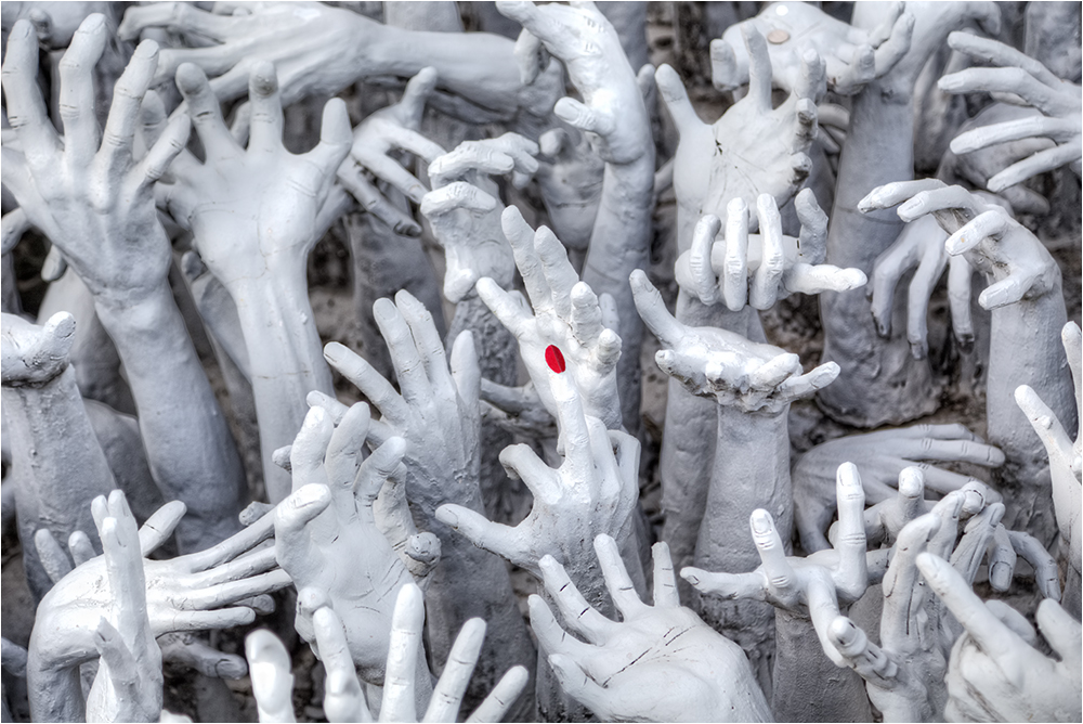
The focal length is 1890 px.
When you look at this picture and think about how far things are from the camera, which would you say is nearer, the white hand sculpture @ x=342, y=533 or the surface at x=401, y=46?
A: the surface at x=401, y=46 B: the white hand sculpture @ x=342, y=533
B
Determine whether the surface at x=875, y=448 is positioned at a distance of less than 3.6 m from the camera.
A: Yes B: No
A
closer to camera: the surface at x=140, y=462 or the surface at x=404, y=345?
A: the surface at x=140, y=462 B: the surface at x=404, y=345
B
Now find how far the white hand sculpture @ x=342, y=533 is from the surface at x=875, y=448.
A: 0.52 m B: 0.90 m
A
